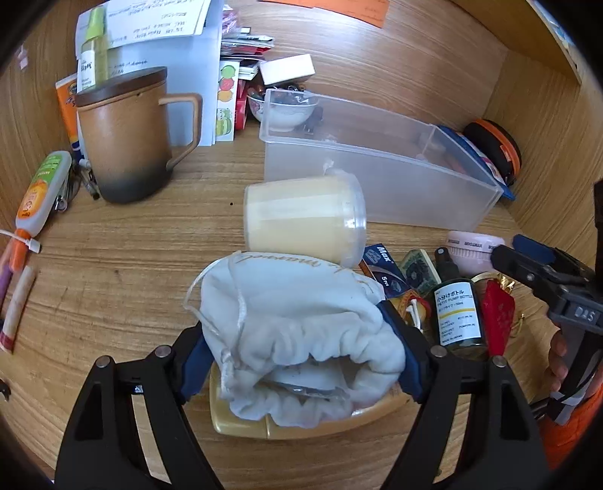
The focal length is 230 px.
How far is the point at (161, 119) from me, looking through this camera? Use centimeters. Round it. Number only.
15
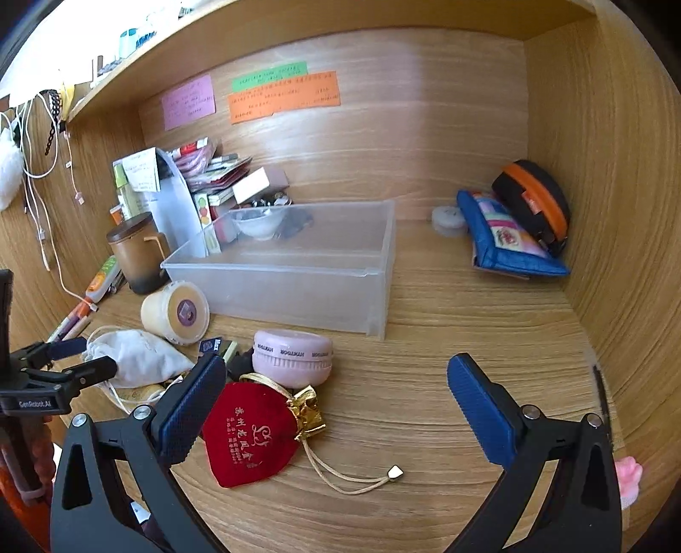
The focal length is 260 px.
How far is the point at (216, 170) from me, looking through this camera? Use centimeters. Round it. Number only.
38
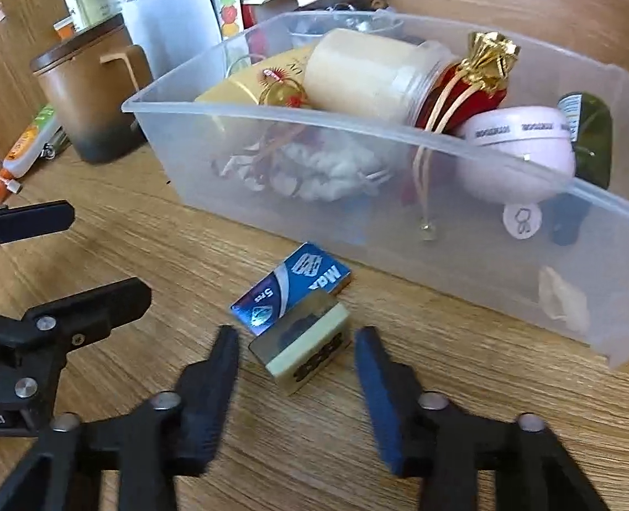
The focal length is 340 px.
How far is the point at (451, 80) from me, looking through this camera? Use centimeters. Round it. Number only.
12
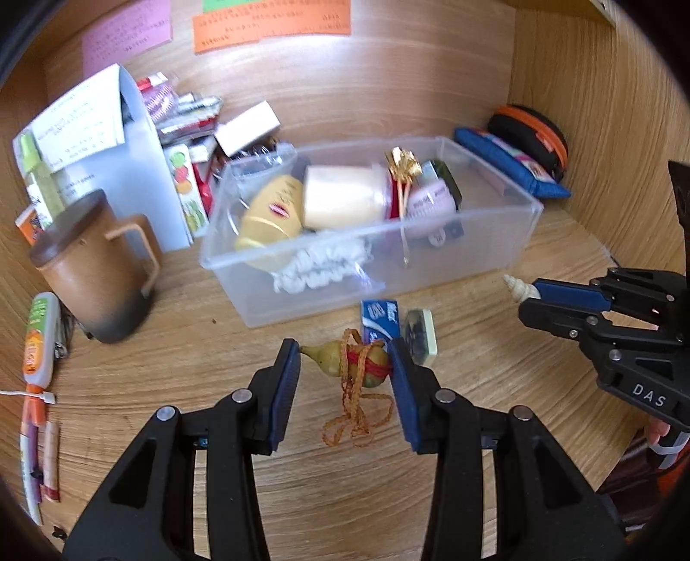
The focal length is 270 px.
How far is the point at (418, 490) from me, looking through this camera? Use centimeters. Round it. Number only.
11
